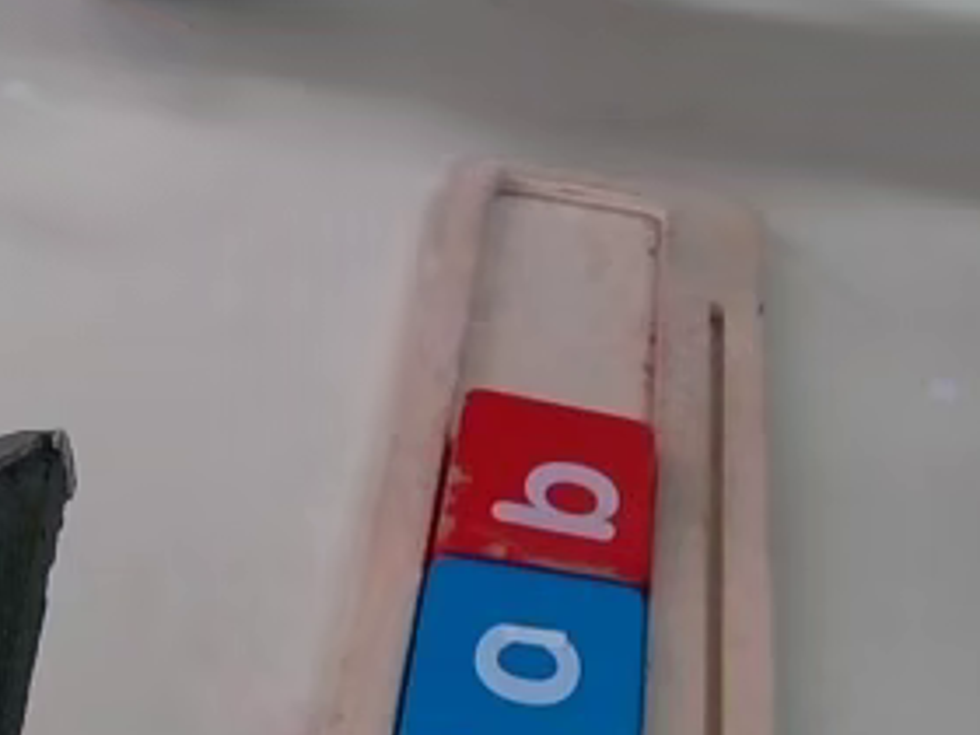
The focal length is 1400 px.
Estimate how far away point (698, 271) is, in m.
0.25
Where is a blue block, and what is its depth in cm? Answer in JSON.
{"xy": [530, 656], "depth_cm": 18.9}
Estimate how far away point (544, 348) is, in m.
0.24
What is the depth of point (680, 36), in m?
0.31
